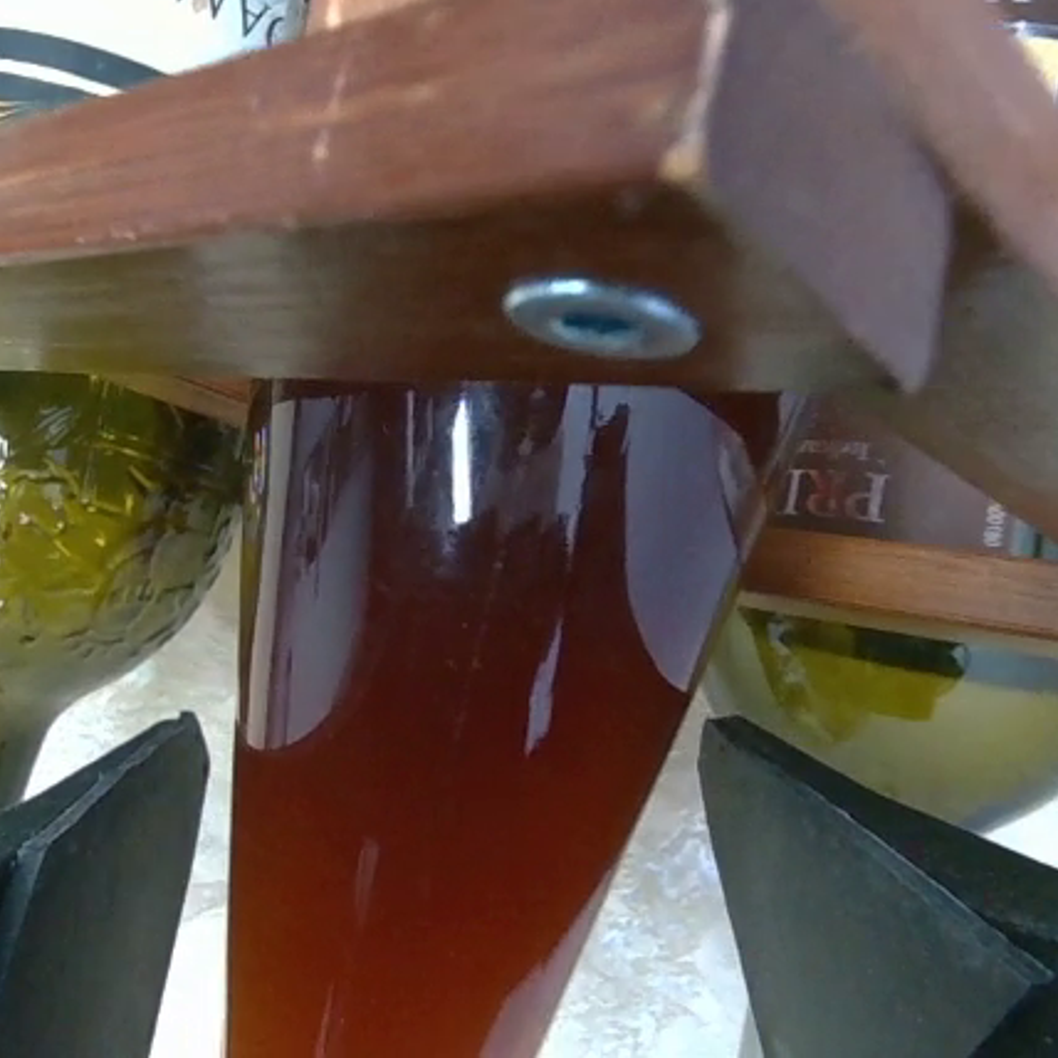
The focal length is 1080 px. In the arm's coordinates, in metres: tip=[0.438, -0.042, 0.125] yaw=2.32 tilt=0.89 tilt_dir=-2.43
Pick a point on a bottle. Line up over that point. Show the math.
Bottle: at (8, 503)
Where the gripper would land: (452, 742)
Offset right in the picture: about -0.066 m
Offset up in the picture: about 0.034 m
Picture right, in the arm's axes = (cos(yaw), sin(yaw)) = (cos(2.32), sin(2.32)) = (-0.681, 0.732)
Picture up, in the arm's axes = (-sin(yaw), cos(yaw)) = (-0.732, -0.681)
Move = offset right * picture right + offset up * picture up = -0.066 * (-0.681, 0.732) + 0.034 * (-0.732, -0.681) = (0.020, -0.071) m
Target = tip + move = (0.438, -0.042) + (0.020, -0.071) = (0.458, -0.113) m
Distance to move = sqrt(0.020^2 + (-0.071)^2) = 0.074 m
Lined up before the move (within 0.02 m)? 0.074 >= 0.02, so no
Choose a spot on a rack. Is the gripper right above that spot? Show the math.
Rack: at (779, 144)
Where the gripper would land: (452, 742)
Offset right in the picture: about 0.006 m
Offset up in the picture: about 0.029 m
Picture right, in the arm's axes = (cos(yaw), sin(yaw)) = (cos(2.32), sin(2.32)) = (-0.681, 0.732)
Picture up, in the arm's axes = (-sin(yaw), cos(yaw)) = (-0.732, -0.681)
Move = offset right * picture right + offset up * picture up = 0.006 * (-0.681, 0.732) + 0.029 * (-0.732, -0.681) = (-0.025, -0.015) m
Target = tip + move = (0.438, -0.042) + (-0.025, -0.015) = (0.413, -0.057) m
Distance to move = sqrt((-0.025)^2 + (-0.015)^2) = 0.029 m
Lined up (within 0.02 m)? 0.029 >= 0.02, so no
